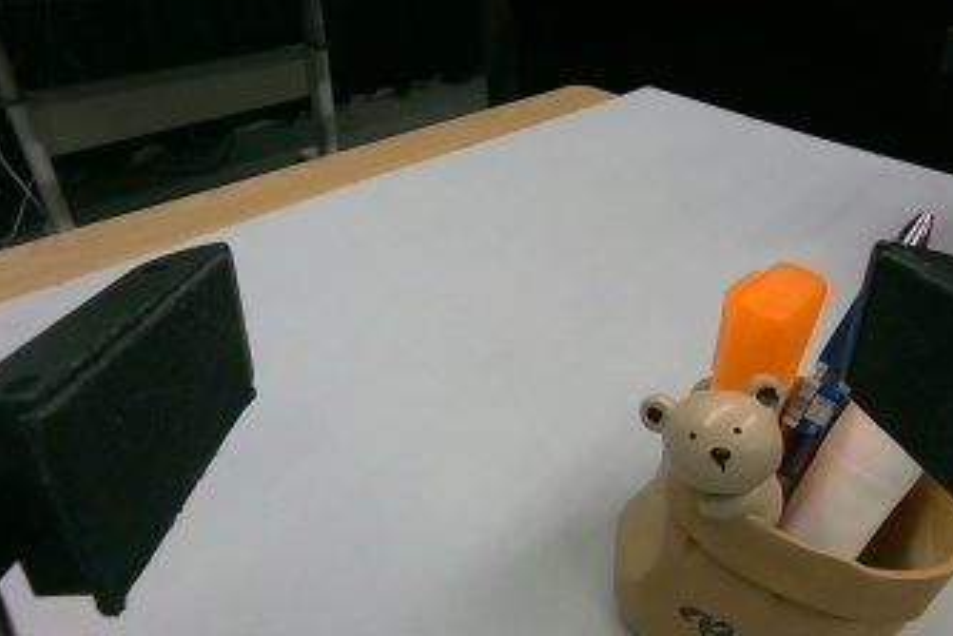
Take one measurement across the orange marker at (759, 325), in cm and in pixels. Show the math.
Physical span ≈ 2.2 cm
Endpoints: (723, 319), (807, 334)
Apparent span = sqrt((807 - 723)^2 + (334 - 319)^2) = 85 px
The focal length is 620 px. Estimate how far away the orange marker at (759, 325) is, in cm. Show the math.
Depth = focal length * physical span / apparent span = 620 * 2.2 / 85 = 16.0 cm
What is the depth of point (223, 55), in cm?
195.9
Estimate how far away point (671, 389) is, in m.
0.304
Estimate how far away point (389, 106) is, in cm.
242.8
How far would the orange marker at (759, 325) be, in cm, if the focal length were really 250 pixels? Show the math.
Depth = focal length * physical span / apparent span = 250 * 2.2 / 85 = 6.5 cm
